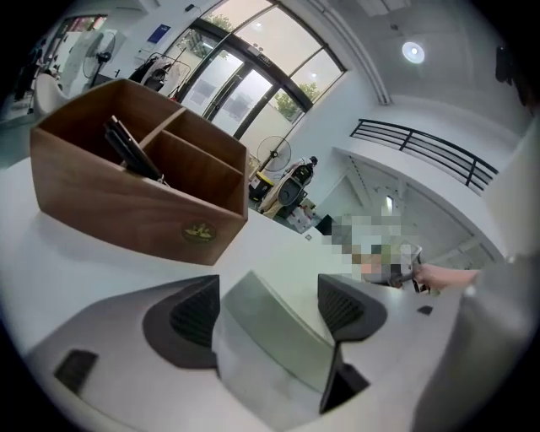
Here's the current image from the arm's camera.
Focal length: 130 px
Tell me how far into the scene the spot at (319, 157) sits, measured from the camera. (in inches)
Depth: 124.1 in.
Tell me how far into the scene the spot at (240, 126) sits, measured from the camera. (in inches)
Depth: 97.2 in.
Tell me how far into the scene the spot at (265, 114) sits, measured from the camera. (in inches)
Depth: 97.1 in.
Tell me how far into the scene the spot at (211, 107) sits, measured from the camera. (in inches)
Depth: 80.5 in.
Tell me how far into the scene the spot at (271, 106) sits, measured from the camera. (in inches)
Depth: 94.4 in.
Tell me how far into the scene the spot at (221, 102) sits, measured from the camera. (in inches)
Depth: 80.6 in.
